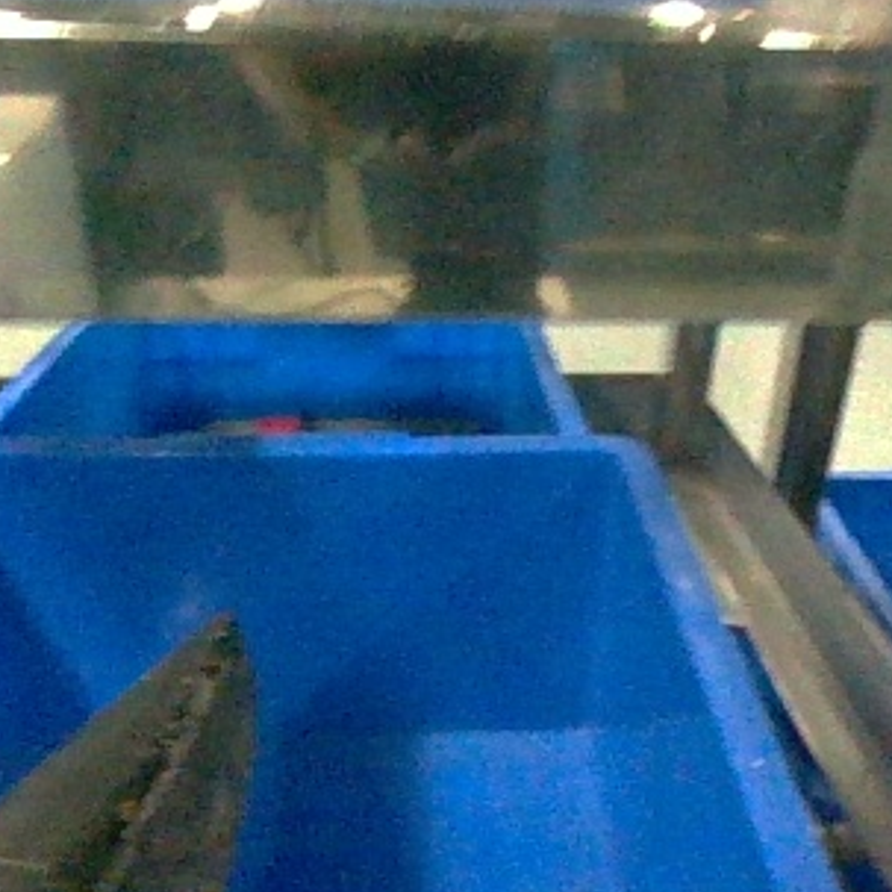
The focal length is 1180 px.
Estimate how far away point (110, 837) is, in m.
0.073
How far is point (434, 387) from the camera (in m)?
1.048
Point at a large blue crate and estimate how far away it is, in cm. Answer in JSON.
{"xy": [119, 378], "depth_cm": 89.8}
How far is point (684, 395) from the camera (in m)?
1.028
